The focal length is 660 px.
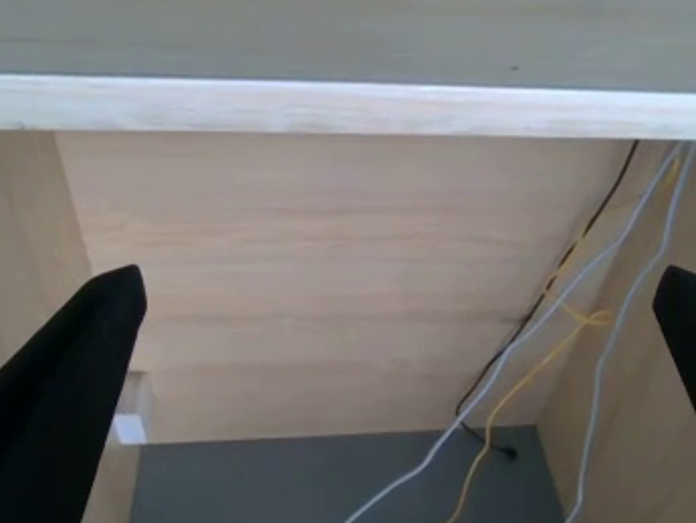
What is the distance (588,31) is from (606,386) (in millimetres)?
917

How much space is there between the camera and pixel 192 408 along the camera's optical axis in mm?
1125

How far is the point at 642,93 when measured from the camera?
0.193 m

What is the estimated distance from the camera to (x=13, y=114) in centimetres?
17.7

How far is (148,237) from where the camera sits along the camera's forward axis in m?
0.853

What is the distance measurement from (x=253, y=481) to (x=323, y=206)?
56.6 cm

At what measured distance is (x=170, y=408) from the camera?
1.115m

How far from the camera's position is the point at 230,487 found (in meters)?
1.146

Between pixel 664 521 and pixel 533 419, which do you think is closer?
pixel 664 521

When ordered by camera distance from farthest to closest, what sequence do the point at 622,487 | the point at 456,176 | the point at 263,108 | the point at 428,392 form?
the point at 428,392 > the point at 622,487 > the point at 456,176 > the point at 263,108

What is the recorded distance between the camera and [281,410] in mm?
1159

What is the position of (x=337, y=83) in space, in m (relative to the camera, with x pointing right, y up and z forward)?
(-0.003, 0.047, 0.185)

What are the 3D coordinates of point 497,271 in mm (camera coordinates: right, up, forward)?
(221, -20, 987)

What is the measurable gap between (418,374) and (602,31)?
95.5 cm

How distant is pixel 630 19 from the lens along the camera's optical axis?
0.226m

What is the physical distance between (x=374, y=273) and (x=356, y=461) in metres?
0.426

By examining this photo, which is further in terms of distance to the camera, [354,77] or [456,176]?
[456,176]

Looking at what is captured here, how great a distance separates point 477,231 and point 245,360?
0.419 m

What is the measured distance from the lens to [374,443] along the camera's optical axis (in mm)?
1224

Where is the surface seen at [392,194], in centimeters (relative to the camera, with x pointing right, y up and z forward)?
(5.6, 8.2, 87.0)

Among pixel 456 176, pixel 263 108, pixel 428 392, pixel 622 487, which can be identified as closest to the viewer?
pixel 263 108

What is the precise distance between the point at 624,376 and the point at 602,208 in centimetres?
26.1

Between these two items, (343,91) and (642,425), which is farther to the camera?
(642,425)
